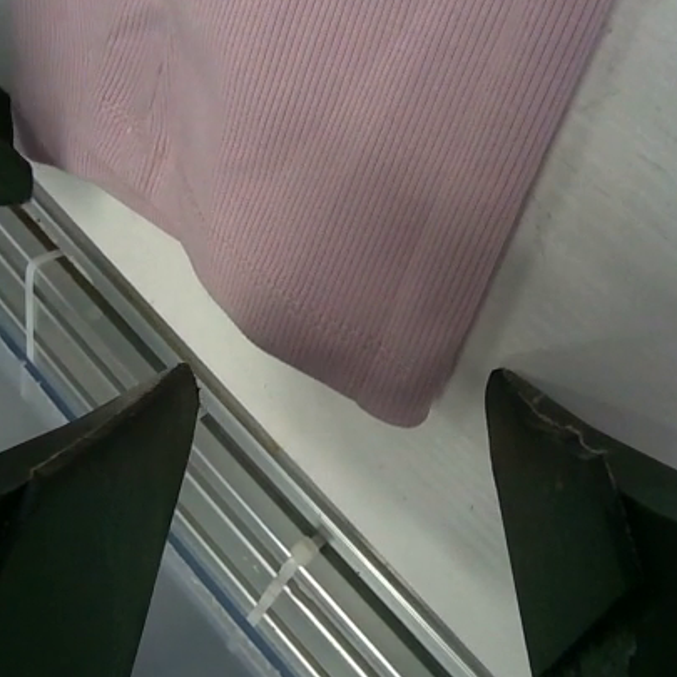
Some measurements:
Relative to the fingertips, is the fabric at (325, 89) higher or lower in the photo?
higher
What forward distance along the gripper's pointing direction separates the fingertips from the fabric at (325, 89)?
50 mm
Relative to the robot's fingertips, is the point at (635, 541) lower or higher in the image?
lower
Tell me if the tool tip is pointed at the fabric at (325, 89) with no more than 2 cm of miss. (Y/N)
N
